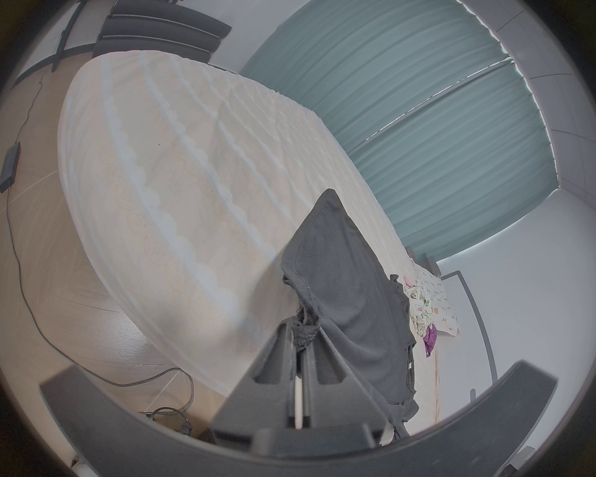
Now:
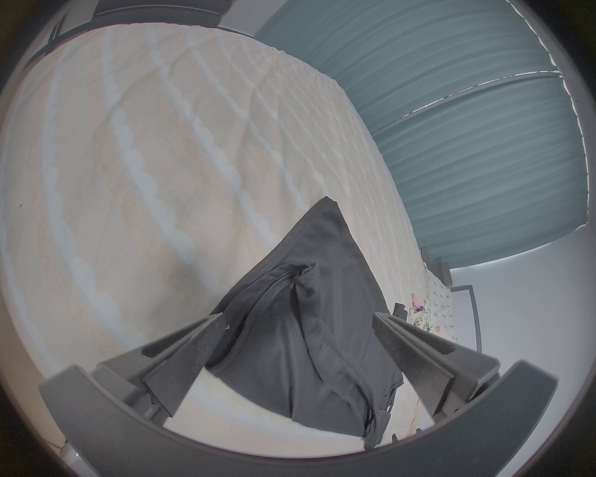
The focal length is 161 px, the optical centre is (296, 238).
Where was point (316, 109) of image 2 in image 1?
[308, 136]
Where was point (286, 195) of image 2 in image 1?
[308, 184]
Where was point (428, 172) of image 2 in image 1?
[400, 179]
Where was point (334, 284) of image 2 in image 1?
[345, 237]
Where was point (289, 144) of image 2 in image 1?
[302, 158]
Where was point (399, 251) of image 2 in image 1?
[385, 240]
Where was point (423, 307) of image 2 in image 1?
[416, 285]
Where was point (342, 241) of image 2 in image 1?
[343, 215]
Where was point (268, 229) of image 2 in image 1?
[305, 198]
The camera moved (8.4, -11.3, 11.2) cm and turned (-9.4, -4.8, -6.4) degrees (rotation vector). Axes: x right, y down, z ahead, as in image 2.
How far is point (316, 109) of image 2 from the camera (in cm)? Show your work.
Match in image 1: (308, 136)
Lens distortion: too large to triangulate
Depth ≈ 37.5 cm
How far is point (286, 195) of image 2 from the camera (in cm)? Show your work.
Match in image 1: (308, 184)
Lens distortion: small
With the camera's turn undone = (308, 184) rotated by (9.4, 4.8, 6.4) degrees = (331, 154)
Disparity in x = 331 - 286 = 45 px
Pixels from centre = 331 - 296 = 35 px
Depth = (focal length · move right - pixels from centre · move ahead) / disparity = (161 · 8.4 - 35 · 11.2) / 45 = (1352.4 - 392) / 45 = 960.4 / 45 = 21.3 cm
